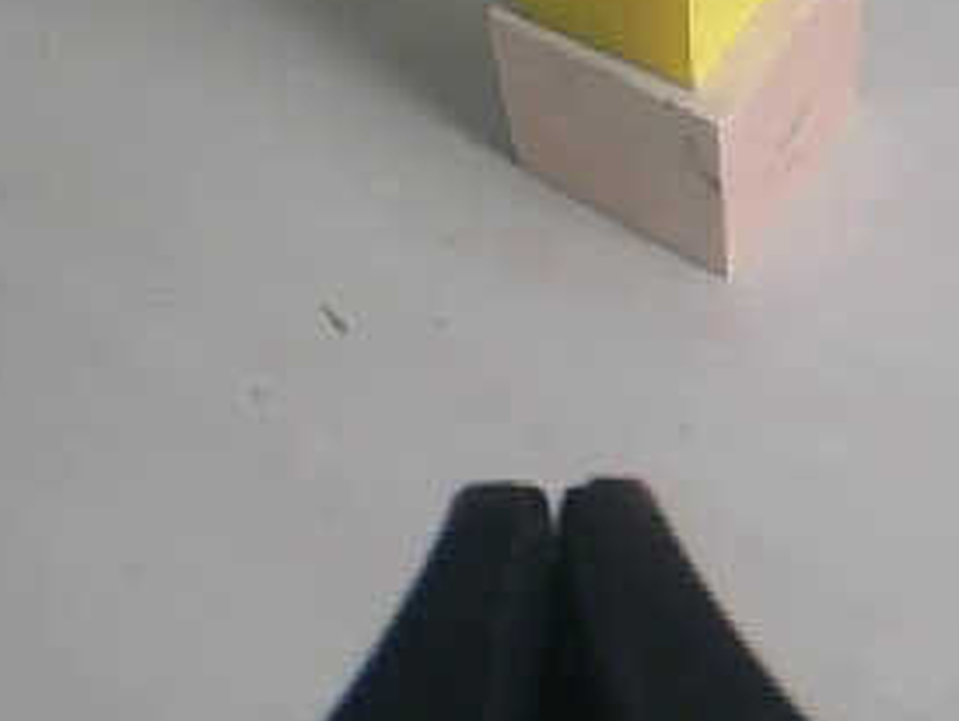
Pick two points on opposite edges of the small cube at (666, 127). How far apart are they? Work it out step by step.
Real span: about 10.8 cm
Opposite edges: (522, 163), (859, 81)
Span in the image = sqrt((859 - 522)^2 + (163 - 81)^2) = 347 px
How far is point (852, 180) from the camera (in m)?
0.54
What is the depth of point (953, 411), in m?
0.49
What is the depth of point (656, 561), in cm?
10.2
